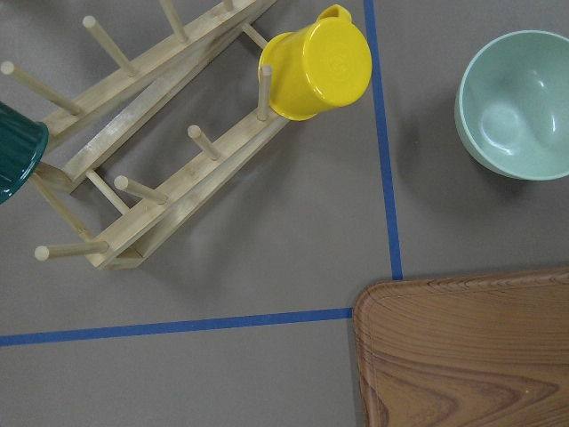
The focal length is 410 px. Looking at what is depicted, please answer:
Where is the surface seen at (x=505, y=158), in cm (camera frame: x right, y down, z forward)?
(21.3, -5.5, 39.9)

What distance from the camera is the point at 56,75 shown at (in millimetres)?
422

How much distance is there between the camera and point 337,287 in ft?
1.307

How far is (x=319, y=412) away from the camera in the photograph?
38.7cm

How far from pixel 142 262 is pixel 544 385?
0.391 m

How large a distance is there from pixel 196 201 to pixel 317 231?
0.393ft

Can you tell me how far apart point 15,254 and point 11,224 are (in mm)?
31

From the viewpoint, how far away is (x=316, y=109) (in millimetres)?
335

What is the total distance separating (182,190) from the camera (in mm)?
332

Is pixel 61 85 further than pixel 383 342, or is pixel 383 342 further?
pixel 61 85

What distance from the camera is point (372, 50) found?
0.420 m

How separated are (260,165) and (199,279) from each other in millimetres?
127

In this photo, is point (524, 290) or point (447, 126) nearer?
point (524, 290)

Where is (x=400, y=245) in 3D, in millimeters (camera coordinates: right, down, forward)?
(112, 29, 401)

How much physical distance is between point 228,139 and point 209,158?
2.4 centimetres

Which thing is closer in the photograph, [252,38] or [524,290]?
[524,290]

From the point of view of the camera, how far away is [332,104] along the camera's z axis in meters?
0.315

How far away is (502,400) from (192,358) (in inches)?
11.32

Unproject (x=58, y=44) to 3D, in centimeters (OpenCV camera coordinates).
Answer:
(-23.4, -17.7, 42.5)

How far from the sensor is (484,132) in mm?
406

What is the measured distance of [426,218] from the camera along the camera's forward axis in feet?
1.323
